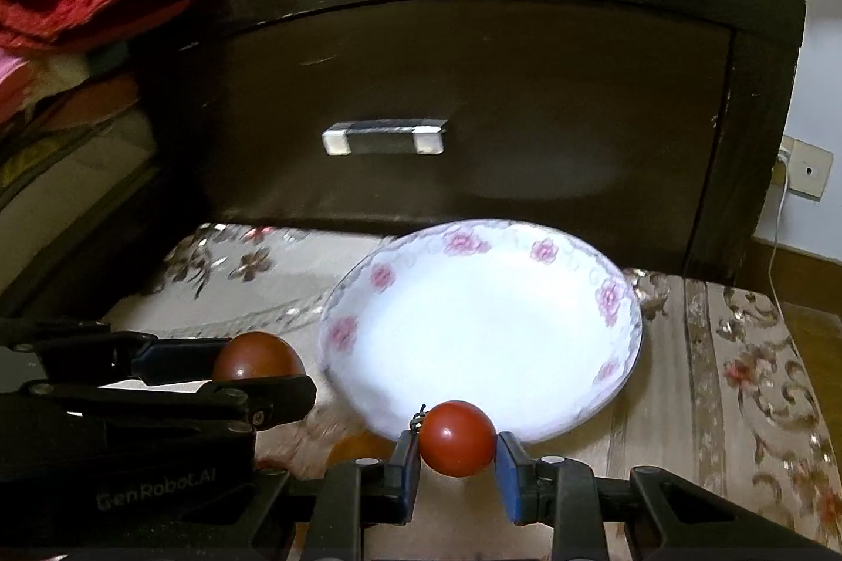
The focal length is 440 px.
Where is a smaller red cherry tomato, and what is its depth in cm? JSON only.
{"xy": [458, 439], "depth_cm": 13.1}
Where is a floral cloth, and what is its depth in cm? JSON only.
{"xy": [748, 370], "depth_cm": 22.5}
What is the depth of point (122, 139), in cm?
30.0
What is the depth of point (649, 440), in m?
0.203
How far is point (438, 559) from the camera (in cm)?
17.2
